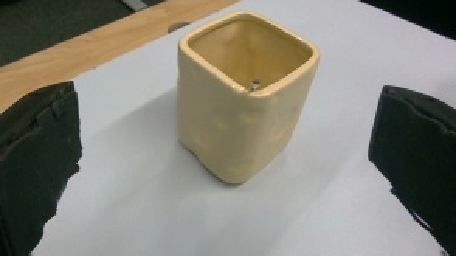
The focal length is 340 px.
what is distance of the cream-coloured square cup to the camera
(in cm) 21.9 centimeters
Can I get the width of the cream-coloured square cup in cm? 10.3 centimeters
